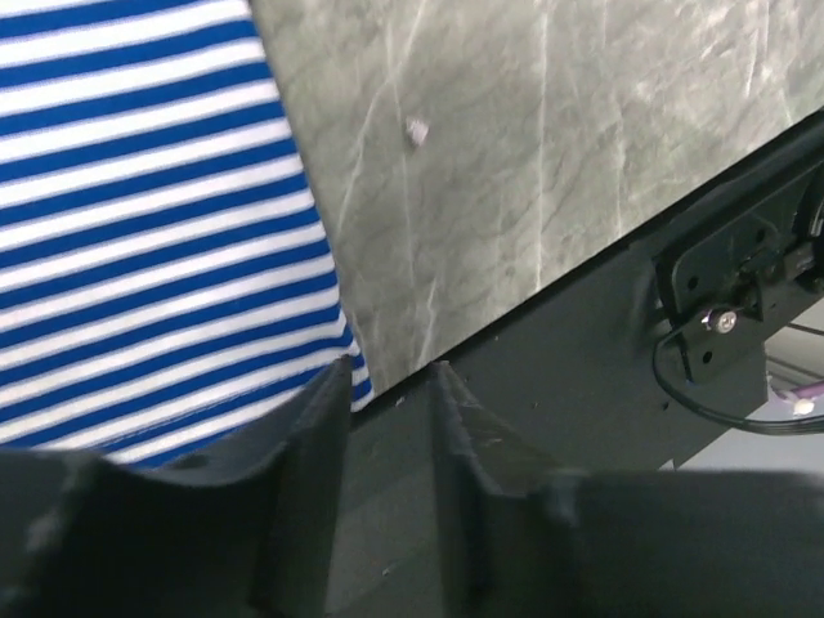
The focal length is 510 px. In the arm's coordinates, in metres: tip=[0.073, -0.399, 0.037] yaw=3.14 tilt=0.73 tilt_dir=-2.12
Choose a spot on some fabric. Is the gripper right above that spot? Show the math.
Fabric: at (170, 301)
Going straight down, the gripper lands at: (363, 347)
Gap right in the picture: about -0.057 m
Gap up in the picture: about 0.022 m
Picture right, in the arm's axes = (cos(yaw), sin(yaw)) = (cos(3.14), sin(3.14)) = (-1.000, 0.002)
Picture up, in the arm's axes = (-sin(yaw), cos(yaw)) = (-0.002, -1.000)
Move = gap right * picture right + gap up * picture up = -0.057 * (-1.000, 0.002) + 0.022 * (-0.002, -1.000) = (0.057, -0.022) m
Target = tip + move = (0.073, -0.399) + (0.057, -0.022) = (0.130, -0.421) m
Distance to move = sqrt(0.057^2 + (-0.022)^2) = 0.061 m
Lined up (within 0.02 m)? 0.061 >= 0.02, so no
